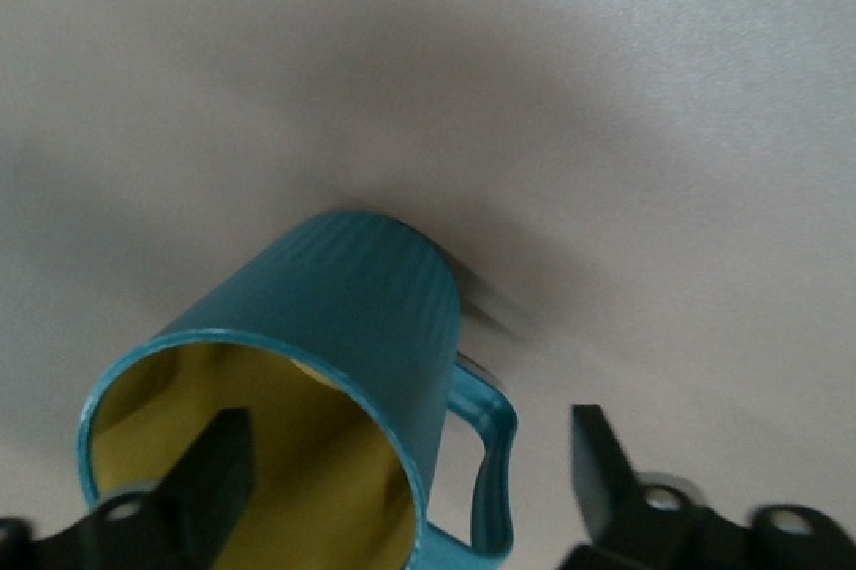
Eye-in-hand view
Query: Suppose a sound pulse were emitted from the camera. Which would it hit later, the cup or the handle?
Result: the handle
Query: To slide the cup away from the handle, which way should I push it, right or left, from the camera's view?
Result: left
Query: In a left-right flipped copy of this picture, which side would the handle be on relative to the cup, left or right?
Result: left
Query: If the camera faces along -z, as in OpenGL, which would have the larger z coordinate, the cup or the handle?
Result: the cup
